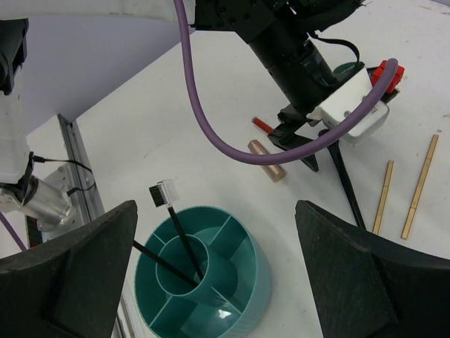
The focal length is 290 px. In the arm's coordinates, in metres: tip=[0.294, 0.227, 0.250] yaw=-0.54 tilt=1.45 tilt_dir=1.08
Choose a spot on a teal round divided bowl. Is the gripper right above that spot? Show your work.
Teal round divided bowl: at (256, 286)
Where the gripper would land: (292, 294)
Offset right in the image ≈ -0.025 m
Offset up in the image ≈ -0.003 m
Image right, in the arm's axes = (cos(yaw), sin(yaw)) = (cos(-0.54), sin(-0.54)) = (0.858, -0.514)
Image up, in the arm's axes = (-sin(yaw), cos(yaw)) = (0.514, 0.858)
Move = offset right × image right + offset up × image up = -0.025 × (0.858, -0.514) + (-0.003) × (0.514, 0.858) = (-0.023, 0.010) m
Target = tip + move = (0.294, 0.227) + (-0.023, 0.010) = (0.271, 0.237) m
Length of the move = √((-0.023)² + 0.010²) = 0.025 m
Lined up (within 0.02 m)? 0.025 ≥ 0.02, so no
